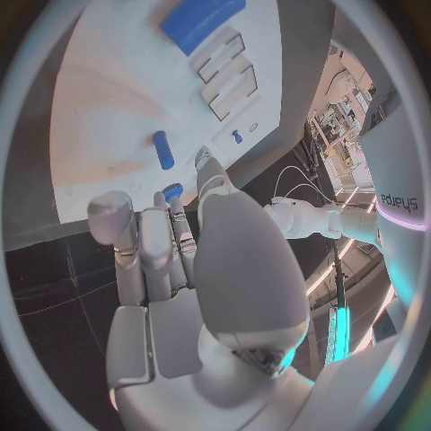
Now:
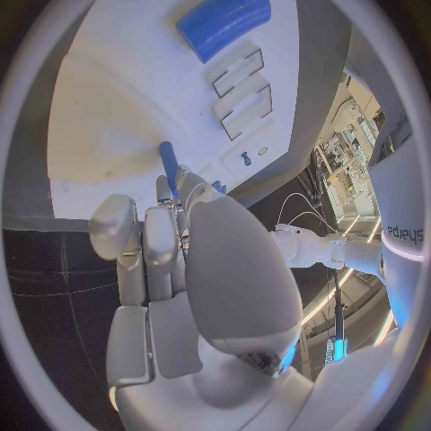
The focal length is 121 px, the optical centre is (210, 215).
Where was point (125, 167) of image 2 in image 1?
[123, 161]
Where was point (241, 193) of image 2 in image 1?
[237, 171]
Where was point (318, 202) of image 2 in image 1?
[314, 174]
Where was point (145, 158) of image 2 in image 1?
[141, 149]
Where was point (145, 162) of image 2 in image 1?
[142, 153]
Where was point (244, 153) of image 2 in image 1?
[235, 132]
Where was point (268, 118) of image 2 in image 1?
[255, 95]
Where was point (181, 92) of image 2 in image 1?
[170, 84]
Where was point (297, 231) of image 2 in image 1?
[293, 202]
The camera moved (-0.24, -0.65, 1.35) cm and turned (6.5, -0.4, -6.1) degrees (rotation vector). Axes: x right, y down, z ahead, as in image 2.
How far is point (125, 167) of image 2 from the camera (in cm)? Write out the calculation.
Same point in image 1: (123, 161)
Lens distortion: too large to triangulate
Estimated depth ≈ 13.1 cm
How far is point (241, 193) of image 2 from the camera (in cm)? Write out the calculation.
Same point in image 1: (237, 171)
Lens distortion: too large to triangulate
Estimated depth ≈ 43.8 cm
